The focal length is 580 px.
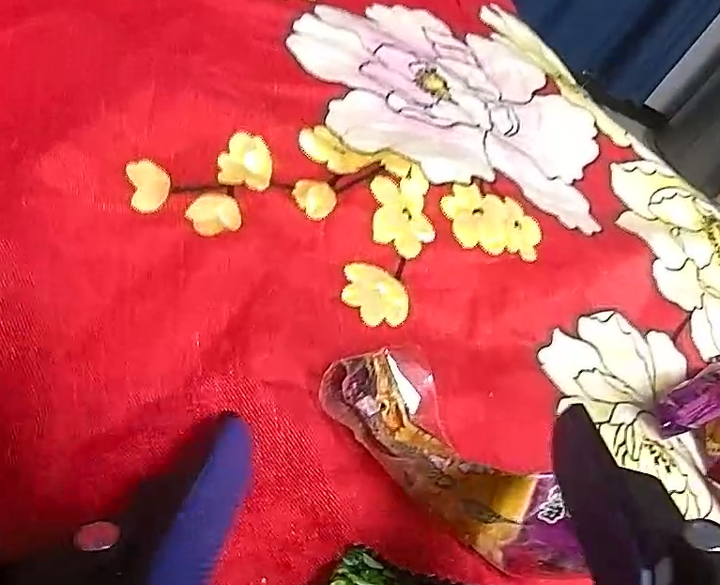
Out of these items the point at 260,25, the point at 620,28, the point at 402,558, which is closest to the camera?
the point at 402,558

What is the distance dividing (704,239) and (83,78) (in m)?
0.31

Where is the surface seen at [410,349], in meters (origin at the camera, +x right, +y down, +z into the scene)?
(0.015, 0.016, 0.166)

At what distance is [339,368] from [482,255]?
8.3cm

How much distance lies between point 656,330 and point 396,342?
0.14m

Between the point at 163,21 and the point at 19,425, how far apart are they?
16.2cm

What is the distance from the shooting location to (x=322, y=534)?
0.12m

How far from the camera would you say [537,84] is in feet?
0.99

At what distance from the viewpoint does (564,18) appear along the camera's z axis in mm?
1733

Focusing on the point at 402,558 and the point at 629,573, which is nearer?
the point at 629,573

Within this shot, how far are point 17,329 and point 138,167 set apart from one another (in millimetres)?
59

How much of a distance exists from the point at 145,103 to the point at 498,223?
5.28 inches

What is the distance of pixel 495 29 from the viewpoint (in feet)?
1.12

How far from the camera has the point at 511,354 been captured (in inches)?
7.23

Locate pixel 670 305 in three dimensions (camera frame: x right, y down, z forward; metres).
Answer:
(0.145, 0.007, 0.243)

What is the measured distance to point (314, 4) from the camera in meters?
0.26

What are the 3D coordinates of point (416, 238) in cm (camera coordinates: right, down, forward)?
(1.9, -1.8, 19.2)

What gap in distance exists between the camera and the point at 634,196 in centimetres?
28.6

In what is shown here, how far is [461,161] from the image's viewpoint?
226mm

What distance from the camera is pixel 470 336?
18.0 centimetres

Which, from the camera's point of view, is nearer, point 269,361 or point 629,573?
point 629,573

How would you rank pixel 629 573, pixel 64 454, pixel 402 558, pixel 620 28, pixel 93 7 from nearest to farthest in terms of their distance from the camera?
pixel 629 573 < pixel 64 454 < pixel 402 558 < pixel 93 7 < pixel 620 28

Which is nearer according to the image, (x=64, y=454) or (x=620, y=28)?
(x=64, y=454)
